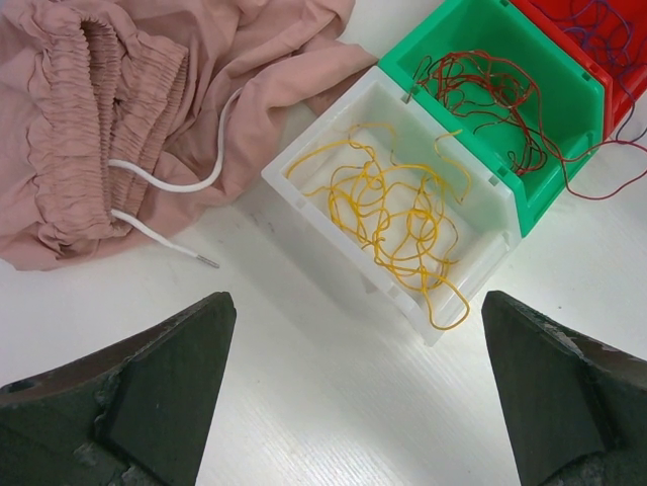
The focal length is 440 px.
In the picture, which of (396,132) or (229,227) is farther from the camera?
(229,227)

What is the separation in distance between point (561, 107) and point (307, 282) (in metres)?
0.269

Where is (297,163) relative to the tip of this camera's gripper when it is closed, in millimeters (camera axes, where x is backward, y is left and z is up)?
(-166, 29, 75)

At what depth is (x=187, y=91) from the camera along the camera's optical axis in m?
0.356

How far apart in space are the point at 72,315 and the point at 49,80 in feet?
0.575

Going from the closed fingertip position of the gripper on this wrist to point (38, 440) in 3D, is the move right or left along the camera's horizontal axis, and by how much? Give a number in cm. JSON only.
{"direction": "left", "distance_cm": 5.1}

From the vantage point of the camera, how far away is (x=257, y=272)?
0.373 metres

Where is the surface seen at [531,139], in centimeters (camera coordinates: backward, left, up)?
(-39.1, -19.4, 9.7)

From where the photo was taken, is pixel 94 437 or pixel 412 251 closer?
pixel 94 437

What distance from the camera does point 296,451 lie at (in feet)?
1.146

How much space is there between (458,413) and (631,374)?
0.315 m

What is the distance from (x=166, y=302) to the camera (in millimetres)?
366

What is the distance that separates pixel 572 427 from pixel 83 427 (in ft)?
0.289

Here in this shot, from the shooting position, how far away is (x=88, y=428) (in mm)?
74

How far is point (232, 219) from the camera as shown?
380 millimetres

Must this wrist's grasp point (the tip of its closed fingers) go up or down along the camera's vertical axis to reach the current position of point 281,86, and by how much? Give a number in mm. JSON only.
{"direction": "up", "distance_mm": 136}

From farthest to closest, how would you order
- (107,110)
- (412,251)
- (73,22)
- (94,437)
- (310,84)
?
(412,251) > (310,84) > (107,110) > (73,22) > (94,437)

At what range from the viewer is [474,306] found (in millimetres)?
373

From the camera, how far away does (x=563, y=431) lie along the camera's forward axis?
0.280 feet

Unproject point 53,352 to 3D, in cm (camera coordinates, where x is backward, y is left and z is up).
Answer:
(-35.7, 20.9, -8.5)

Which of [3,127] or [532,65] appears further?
[532,65]

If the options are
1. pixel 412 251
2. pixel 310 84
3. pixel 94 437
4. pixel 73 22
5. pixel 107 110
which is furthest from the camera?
pixel 412 251

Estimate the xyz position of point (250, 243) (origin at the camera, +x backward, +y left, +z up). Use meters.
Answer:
(-0.377, 0.061, 0.000)

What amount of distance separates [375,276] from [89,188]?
0.671 ft

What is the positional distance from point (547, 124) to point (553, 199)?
0.078 meters

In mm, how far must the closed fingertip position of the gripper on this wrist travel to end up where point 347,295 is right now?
225

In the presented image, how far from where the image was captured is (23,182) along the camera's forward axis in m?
0.301
